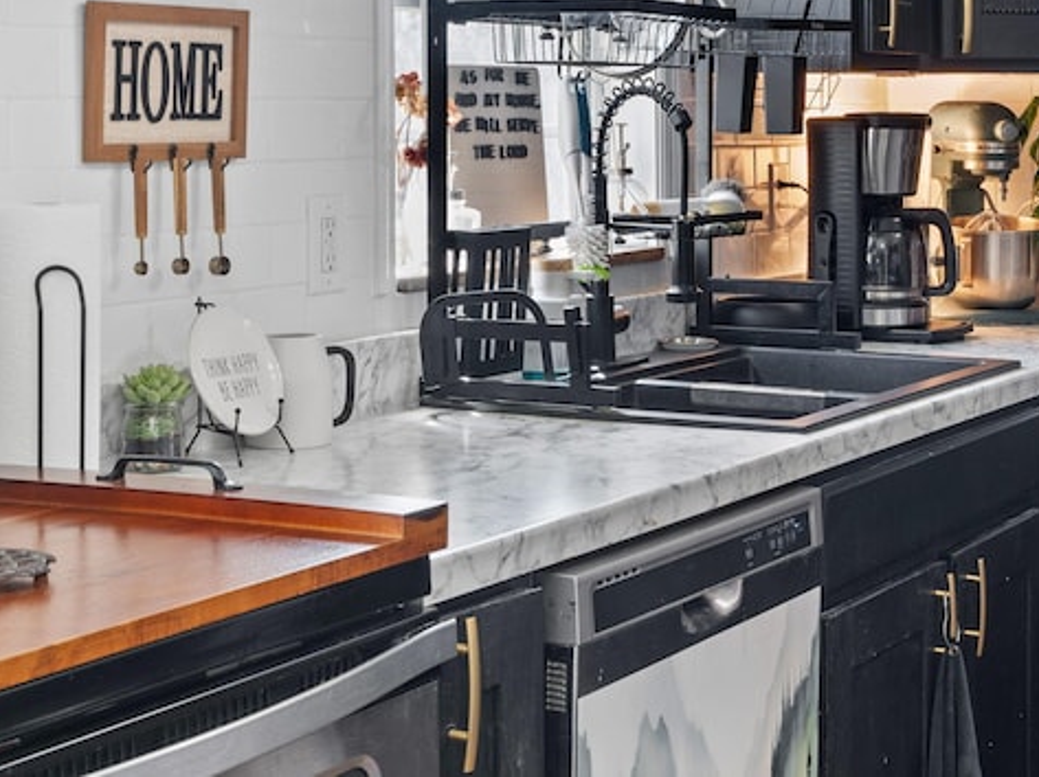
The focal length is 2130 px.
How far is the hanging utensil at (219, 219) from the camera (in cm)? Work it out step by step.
Opposite edges: (219, 153), (219, 276)
Real span: about 16.6 cm
Apparent span = 276 - 153 = 123 px
Depth = focal length * real span / apparent span = 2130 * 16.6 / 123 = 287.5 cm
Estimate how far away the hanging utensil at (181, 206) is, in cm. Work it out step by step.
Opposite edges: (181, 155), (181, 275)
Real span: about 15.9 cm
Apparent span = 275 - 155 = 120 px
Depth = focal length * real span / apparent span = 2130 * 15.9 / 120 = 282.2 cm
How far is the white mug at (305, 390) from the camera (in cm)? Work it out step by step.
Opposite edges: (295, 333), (295, 452)
Real span: about 16.1 cm
Apparent span = 452 - 333 = 119 px
Depth = focal length * real span / apparent span = 2130 * 16.1 / 119 = 288.2 cm
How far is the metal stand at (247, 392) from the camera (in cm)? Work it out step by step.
Opposite edges: (242, 315), (239, 467)
Real span: about 20.2 cm
Apparent span = sqrt((242 - 239)^2 + (467 - 315)^2) = 152 px
Depth = focal length * real span / apparent span = 2130 * 20.2 / 152 = 283.1 cm
